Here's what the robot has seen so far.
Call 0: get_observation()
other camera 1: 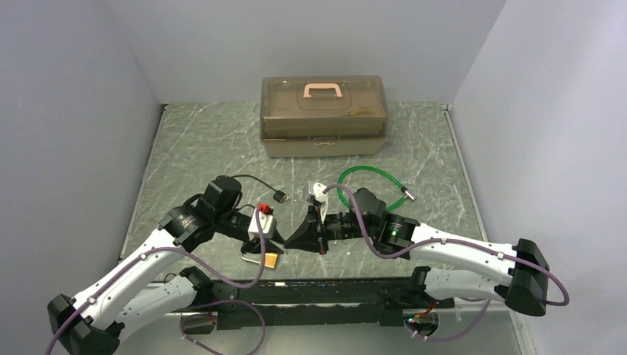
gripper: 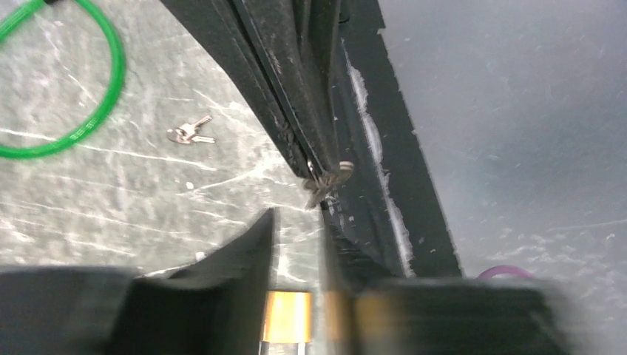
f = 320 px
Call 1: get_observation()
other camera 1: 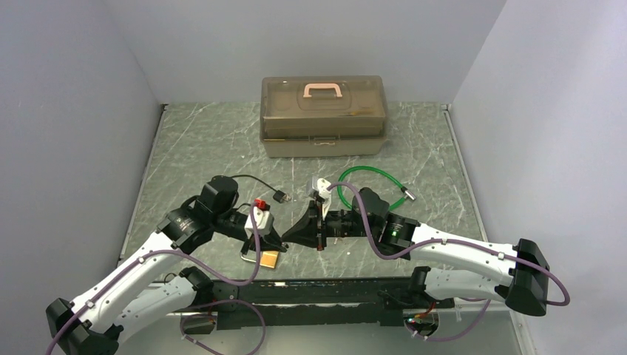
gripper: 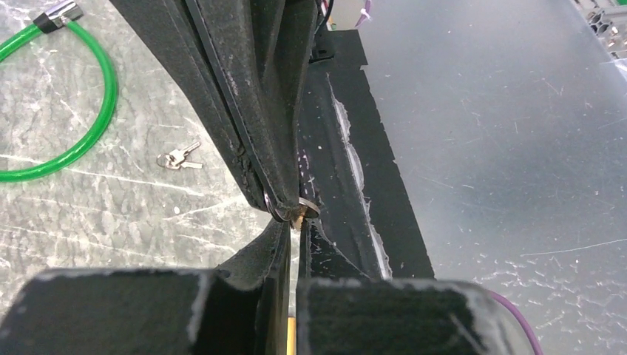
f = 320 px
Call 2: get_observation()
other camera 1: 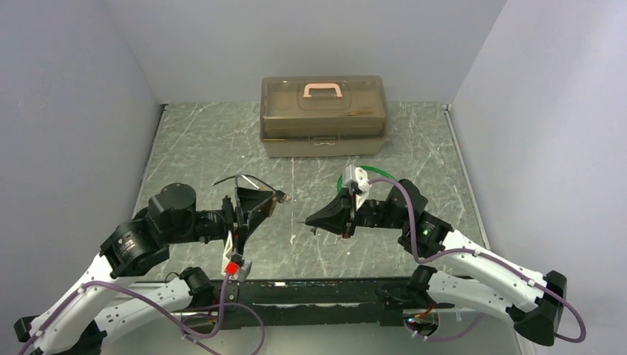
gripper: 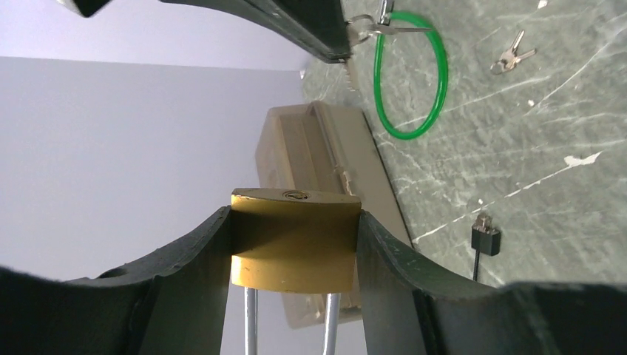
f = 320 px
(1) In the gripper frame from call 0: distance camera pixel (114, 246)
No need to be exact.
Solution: Estimated at 33 cm.
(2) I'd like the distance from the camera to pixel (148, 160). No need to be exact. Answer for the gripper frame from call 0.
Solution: 36 cm, roughly.
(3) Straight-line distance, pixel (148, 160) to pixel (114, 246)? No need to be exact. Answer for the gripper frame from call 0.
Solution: 10 cm
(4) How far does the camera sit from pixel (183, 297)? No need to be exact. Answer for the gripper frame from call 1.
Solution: The camera is 3 cm from pixel (183, 297).
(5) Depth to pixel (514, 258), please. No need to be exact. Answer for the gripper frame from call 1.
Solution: It's about 35 cm away.
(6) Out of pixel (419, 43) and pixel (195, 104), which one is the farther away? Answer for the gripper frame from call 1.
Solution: Pixel (419, 43) is farther.
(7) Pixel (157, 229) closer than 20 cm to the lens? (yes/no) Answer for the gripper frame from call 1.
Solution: No.
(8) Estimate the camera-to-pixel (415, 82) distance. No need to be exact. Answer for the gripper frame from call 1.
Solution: It's about 44 cm away.
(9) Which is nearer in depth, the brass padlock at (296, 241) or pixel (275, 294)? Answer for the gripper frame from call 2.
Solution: The brass padlock at (296, 241) is nearer the lens.
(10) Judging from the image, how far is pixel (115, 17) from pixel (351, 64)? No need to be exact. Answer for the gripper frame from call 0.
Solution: Approximately 31 cm.
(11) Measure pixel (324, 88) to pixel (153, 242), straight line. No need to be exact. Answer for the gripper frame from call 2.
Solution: Around 57 cm.
